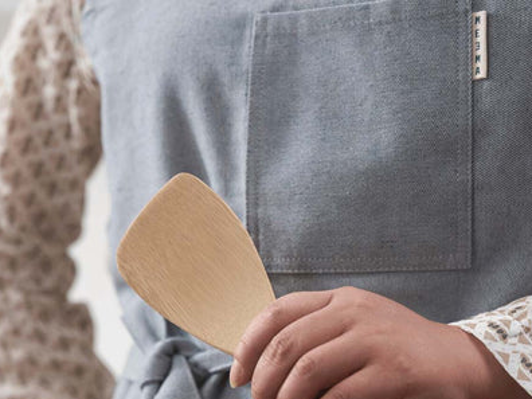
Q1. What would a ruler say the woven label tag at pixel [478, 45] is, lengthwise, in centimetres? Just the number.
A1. 4.0

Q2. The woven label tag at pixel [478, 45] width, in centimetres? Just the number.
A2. 0.9

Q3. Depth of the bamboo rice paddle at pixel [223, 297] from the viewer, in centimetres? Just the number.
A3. 75.6

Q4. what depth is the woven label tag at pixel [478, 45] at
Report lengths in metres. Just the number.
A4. 0.789

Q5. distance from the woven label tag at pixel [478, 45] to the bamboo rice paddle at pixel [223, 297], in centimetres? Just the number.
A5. 21.1

